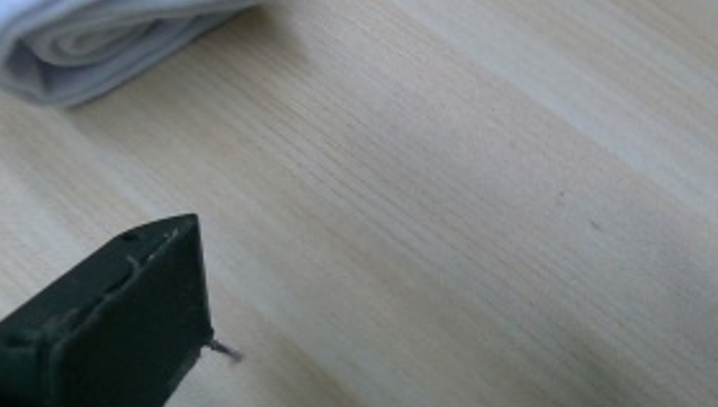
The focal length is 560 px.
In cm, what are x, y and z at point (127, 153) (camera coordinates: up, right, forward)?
(1.2, -5.5, 14.0)

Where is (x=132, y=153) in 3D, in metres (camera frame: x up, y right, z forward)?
(0.012, -0.054, 0.140)

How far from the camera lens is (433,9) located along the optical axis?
14.9 cm

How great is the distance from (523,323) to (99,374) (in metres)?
0.085

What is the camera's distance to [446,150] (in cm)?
13.5

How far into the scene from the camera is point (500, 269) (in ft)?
0.407

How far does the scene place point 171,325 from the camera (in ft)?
0.261

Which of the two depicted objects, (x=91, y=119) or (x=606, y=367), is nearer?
(x=606, y=367)

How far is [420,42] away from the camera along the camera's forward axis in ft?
0.477

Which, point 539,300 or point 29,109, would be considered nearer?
point 539,300

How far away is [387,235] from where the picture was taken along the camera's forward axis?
0.422ft

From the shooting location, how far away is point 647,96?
13.6 centimetres

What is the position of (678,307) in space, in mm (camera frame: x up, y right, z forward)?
(-23, 71, 118)

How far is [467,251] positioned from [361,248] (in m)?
0.024

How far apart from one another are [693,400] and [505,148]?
0.069 metres

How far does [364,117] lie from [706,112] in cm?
8.7

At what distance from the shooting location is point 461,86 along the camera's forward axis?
5.53 inches

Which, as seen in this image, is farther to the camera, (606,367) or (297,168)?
(297,168)

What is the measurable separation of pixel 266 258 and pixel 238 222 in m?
0.011

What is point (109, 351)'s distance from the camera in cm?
6.8

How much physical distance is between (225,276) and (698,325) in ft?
0.347
